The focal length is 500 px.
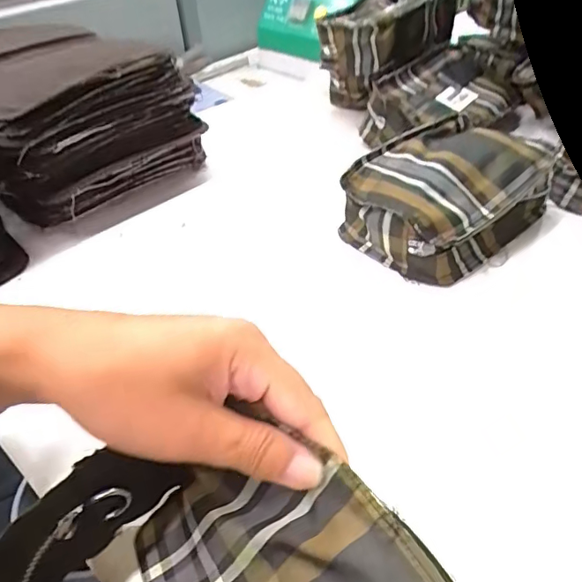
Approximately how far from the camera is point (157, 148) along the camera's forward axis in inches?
20.65

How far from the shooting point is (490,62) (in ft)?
2.230

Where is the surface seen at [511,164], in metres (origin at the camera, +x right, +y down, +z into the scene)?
(0.197, -0.114, 0.450)

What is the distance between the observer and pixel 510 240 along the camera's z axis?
1.545ft

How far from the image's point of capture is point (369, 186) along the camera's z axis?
0.440 metres

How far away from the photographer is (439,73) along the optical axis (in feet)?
2.111

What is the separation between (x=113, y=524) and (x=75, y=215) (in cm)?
32.0

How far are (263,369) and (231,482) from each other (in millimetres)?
79

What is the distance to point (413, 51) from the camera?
0.645 metres

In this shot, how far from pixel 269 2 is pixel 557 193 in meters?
1.025

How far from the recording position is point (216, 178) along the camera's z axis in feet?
1.917

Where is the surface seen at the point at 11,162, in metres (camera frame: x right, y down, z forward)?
(-0.246, -0.113, 0.443)

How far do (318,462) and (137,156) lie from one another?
0.392m

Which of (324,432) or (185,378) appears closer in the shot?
(185,378)

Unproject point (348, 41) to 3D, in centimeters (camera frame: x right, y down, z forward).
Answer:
(7.4, -31.9, 63.9)

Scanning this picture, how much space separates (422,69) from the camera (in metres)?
0.636

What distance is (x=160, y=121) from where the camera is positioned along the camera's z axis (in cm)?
52.6

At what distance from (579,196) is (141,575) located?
49.6 centimetres

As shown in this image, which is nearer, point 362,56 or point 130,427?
point 130,427

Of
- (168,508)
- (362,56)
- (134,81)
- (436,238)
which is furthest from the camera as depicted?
(362,56)

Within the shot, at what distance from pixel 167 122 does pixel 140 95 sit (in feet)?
0.135

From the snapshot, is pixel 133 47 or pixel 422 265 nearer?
pixel 422 265

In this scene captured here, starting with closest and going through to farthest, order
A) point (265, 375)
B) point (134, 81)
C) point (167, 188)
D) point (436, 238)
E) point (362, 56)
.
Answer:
1. point (265, 375)
2. point (436, 238)
3. point (134, 81)
4. point (167, 188)
5. point (362, 56)
